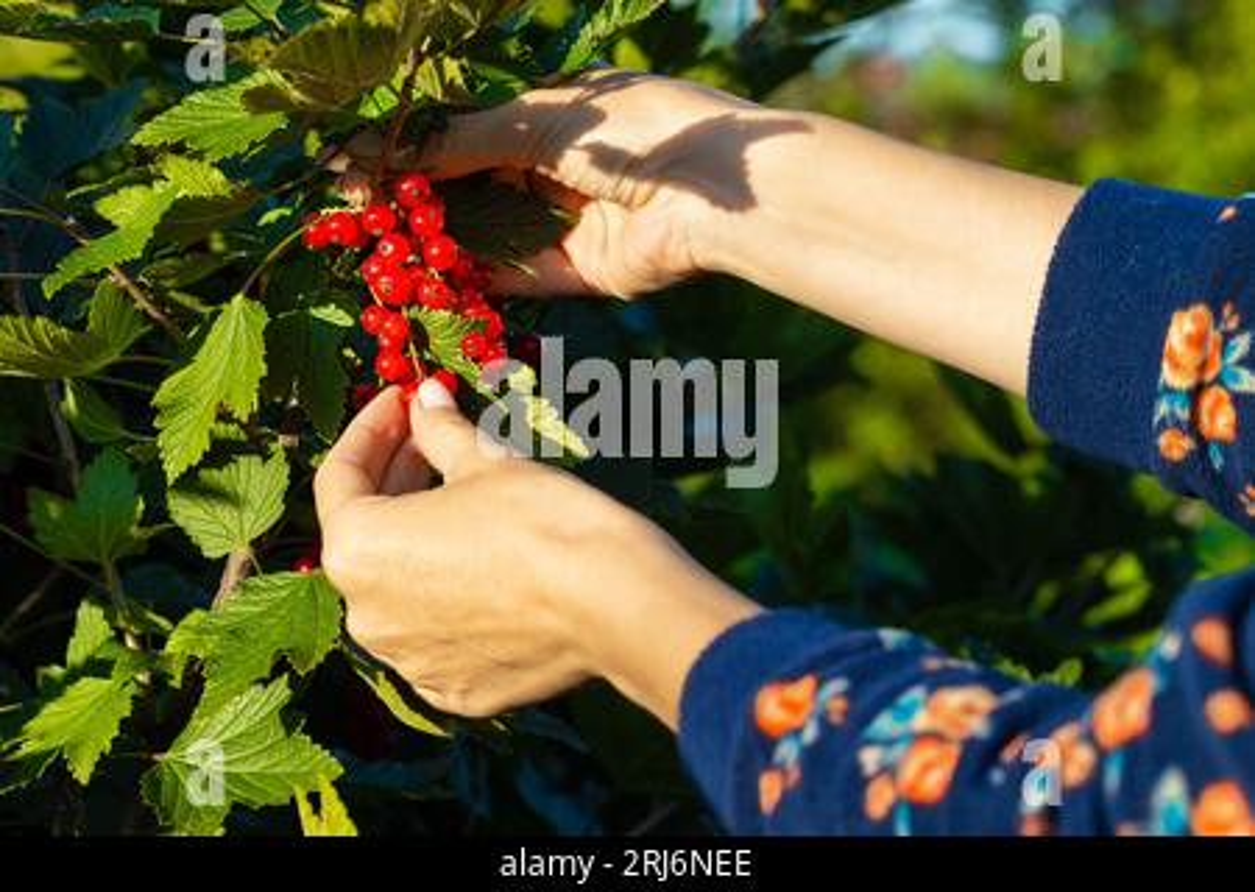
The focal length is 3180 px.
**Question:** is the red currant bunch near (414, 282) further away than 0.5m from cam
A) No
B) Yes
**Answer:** B) Yes

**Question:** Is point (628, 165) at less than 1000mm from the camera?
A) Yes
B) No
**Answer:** B) No

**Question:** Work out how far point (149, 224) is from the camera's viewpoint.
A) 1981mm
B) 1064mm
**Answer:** B) 1064mm

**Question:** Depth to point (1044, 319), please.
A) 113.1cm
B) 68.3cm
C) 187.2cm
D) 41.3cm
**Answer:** A) 113.1cm

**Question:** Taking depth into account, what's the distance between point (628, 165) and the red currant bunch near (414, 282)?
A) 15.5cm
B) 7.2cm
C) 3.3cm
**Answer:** A) 15.5cm

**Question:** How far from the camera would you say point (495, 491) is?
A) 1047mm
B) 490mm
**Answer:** A) 1047mm

